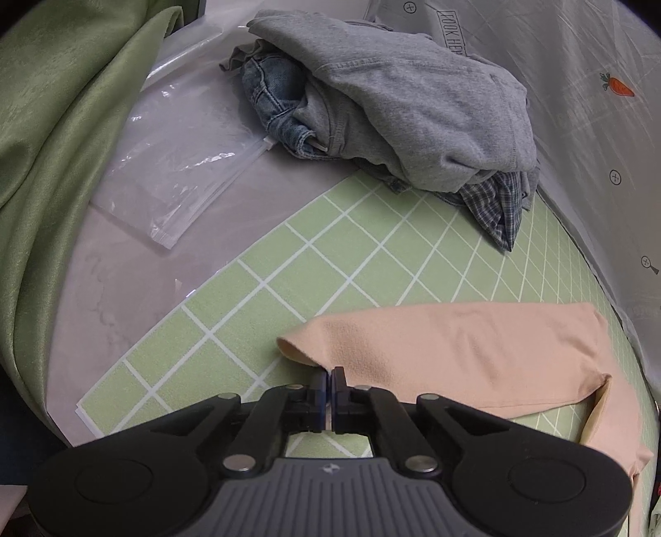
[request] What is the distance between the camera and pixel [180, 258]?
1: 5.5 centimeters 2: 9.8 centimeters 3: 17.3 centimeters 4: 30.5 centimeters
[reply] 3
[request] Need depth of pixel [157, 67] from the camera.
1: 8.8 centimeters 2: 18.9 centimeters
[reply] 2
[request] What's the distance to pixel [162, 345] from the camera position?
1: 14.9 centimeters 2: 4.1 centimeters 3: 7.8 centimeters 4: 2.2 centimeters
[reply] 1
[request] checking depth order, pixel [502, 141] or pixel [495, 225] nearer the camera?
1: pixel [495, 225] 2: pixel [502, 141]
[reply] 2
[request] What distance separates pixel [157, 67] from pixel [162, 345]?
1: 16.3 centimeters 2: 25.1 centimeters 3: 38.6 centimeters
[reply] 2
[request] What is the depth value of pixel [442, 154]?
1: 20.6 centimeters 2: 5.5 centimeters 3: 8.5 centimeters 4: 13.3 centimeters
[reply] 1
[request] Please report the distance between the lens and pixel [118, 168].
1: 8.7 centimeters 2: 17.1 centimeters
[reply] 2
